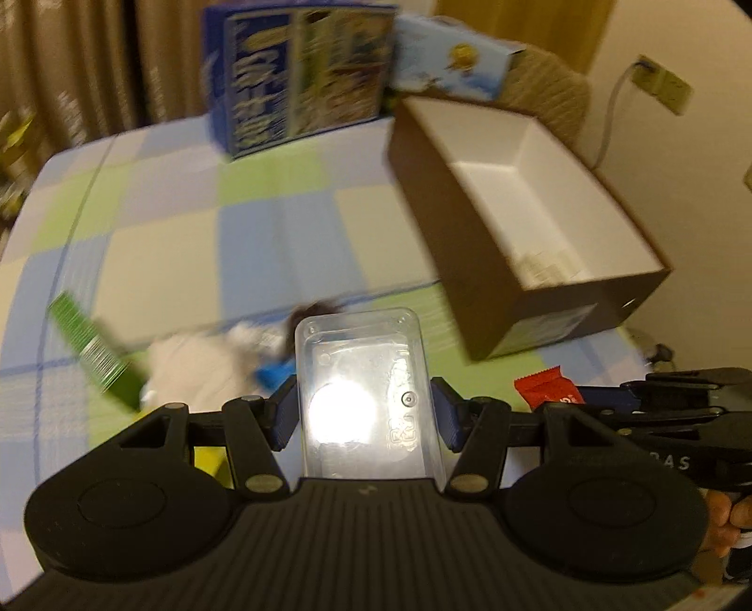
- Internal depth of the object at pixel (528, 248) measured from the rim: 12 centimeters
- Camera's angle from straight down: 36°
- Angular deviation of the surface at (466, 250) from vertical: 3°
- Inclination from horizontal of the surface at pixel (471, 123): 89°
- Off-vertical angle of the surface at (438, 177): 3°
